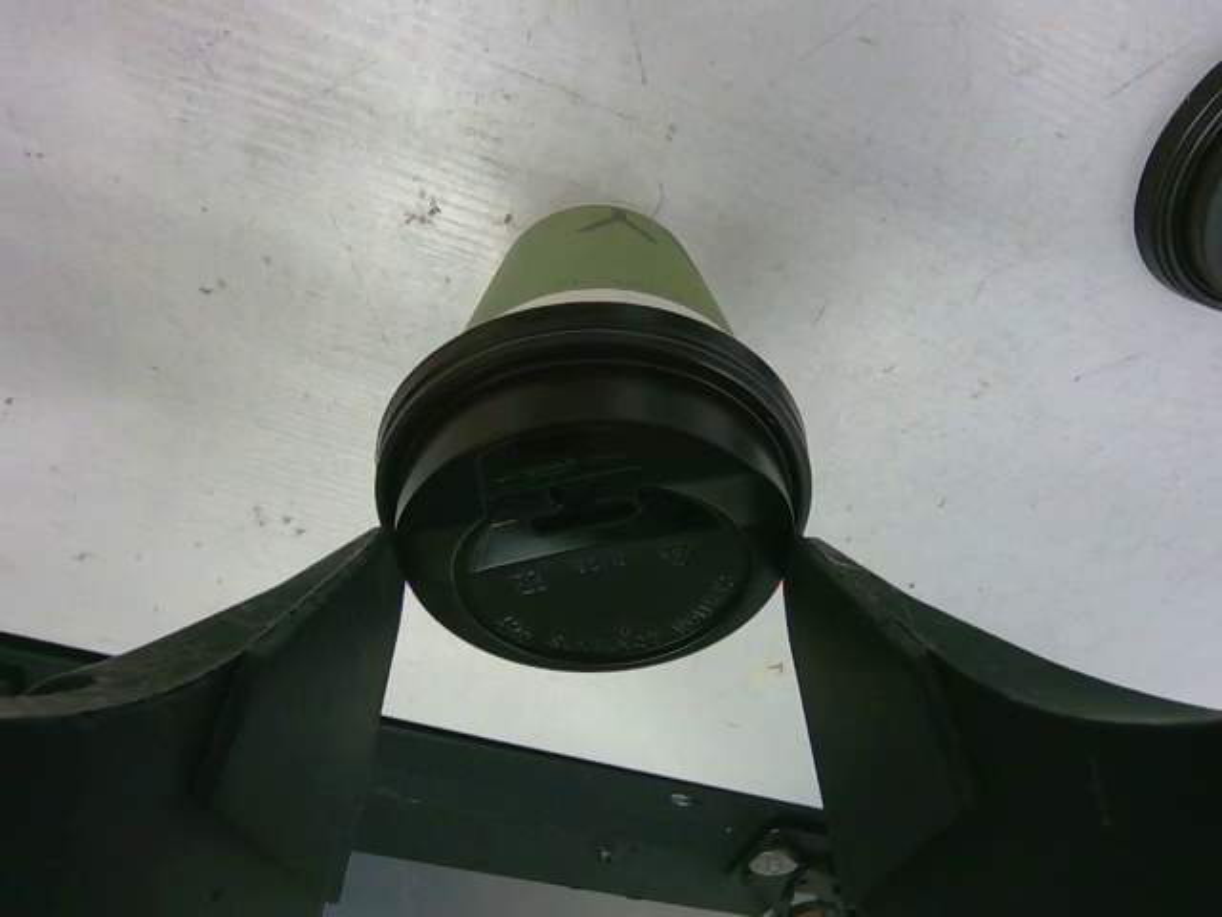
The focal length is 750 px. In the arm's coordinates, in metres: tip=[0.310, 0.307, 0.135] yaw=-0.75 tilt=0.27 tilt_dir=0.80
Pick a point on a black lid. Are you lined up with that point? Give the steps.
Black lid: pixel (596, 467)
Where the gripper would land: (592, 550)
Offset right in the picture ≈ 0.000 m
Offset up in the picture ≈ 0.028 m
Picture right, in the arm's axes = (cos(yaw), sin(yaw)) = (cos(-0.75), sin(-0.75)) = (0.732, -0.682)
Picture up, in the arm's axes = (-sin(yaw), cos(yaw)) = (0.682, 0.732)
Move = offset right × picture right + offset up × picture up = 0.000 × (0.732, -0.682) + 0.028 × (0.682, 0.732) = (0.019, 0.020) m
Target = tip + move = (0.310, 0.307) + (0.019, 0.020) = (0.329, 0.327) m
Distance to move = √(0.019² + 0.020²) = 0.028 m
Lined up (within 0.02 m)? 0.028 ≥ 0.02, so no
